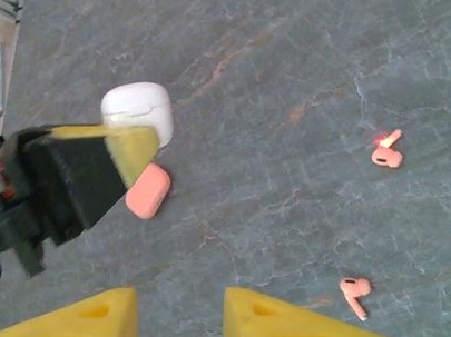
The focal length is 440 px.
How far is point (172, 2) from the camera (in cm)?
56.2
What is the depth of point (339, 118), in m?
0.387
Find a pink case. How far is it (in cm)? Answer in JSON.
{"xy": [148, 190], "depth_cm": 48.4}
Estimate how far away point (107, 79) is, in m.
0.608
